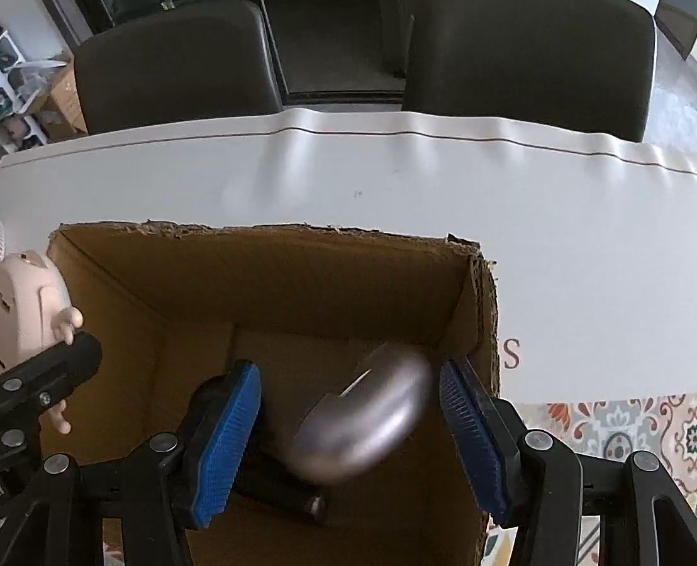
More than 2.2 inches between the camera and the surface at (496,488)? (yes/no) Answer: yes
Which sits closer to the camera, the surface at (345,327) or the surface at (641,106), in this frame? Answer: the surface at (345,327)
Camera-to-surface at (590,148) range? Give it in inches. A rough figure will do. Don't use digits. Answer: fourteen inches
